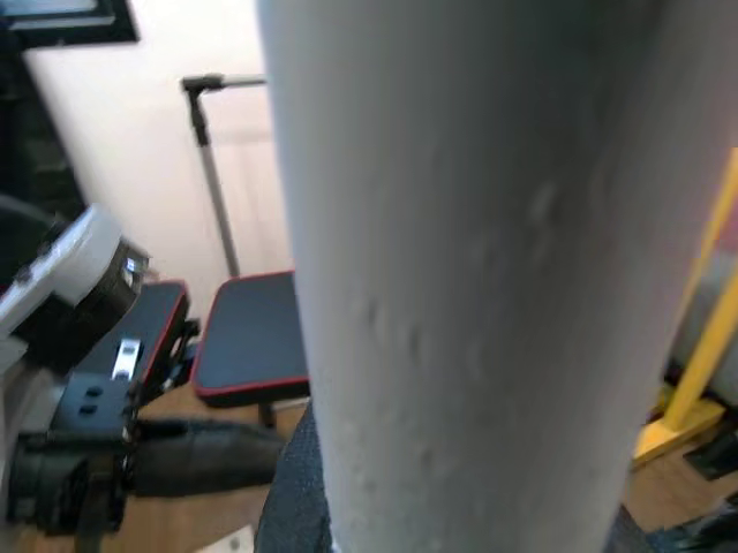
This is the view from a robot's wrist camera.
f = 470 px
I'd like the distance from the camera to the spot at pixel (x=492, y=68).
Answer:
~5.4 cm
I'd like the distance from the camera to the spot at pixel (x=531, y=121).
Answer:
~5.5 cm
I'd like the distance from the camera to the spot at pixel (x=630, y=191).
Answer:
~5.9 cm
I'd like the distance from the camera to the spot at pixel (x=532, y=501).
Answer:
~7.6 cm
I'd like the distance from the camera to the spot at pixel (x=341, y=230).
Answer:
~6.7 cm
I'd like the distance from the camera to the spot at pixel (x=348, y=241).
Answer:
~6.7 cm
